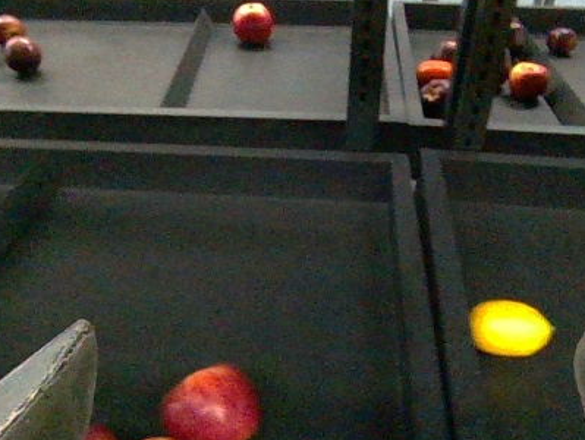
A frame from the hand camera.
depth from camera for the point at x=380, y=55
about 815 mm
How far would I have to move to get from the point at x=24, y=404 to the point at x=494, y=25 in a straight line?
about 795 mm
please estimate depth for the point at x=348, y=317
about 682 mm
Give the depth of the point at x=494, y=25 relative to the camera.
about 759 mm
